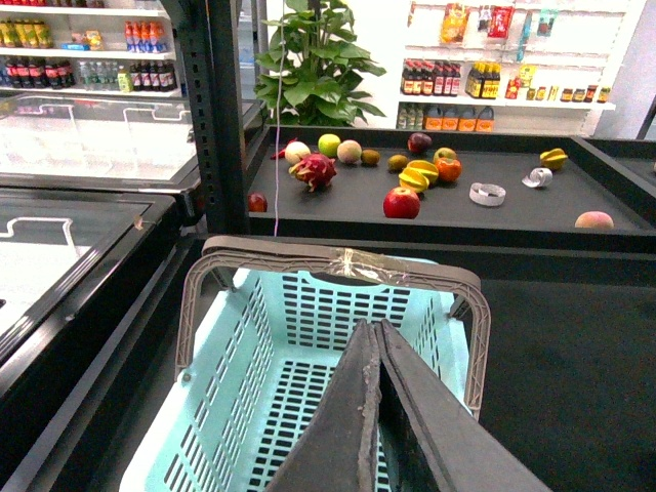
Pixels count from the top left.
Q1. As seen in the photo, which lies farther from the camera: the basket at x=298, y=309 or the handle at x=338, y=261? Answer in a sentence.
A1. I think the basket.

Q2. Distance from camera: which is greater, the point at x=456, y=387 or the point at x=306, y=183? Answer in a sentence.
A2. It's the point at x=306, y=183.

Q3. Please give distance of the basket at x=298, y=309 from the point at x=608, y=223. Tell me briefly.
A3. Approximately 87 cm.

Q4. what depth is the point at x=332, y=390 at
Answer in a sentence.
A4. Its depth is about 7 cm.

Q5. Looking at this photo, what's the depth of the point at x=49, y=457? Answer in a sentence.
A5. I'd say 46 cm.

Q6. Which object, the point at x=223, y=135 or the point at x=316, y=358, has more distance to the camera? Answer in a sentence.
A6. The point at x=223, y=135 is the more distant one.

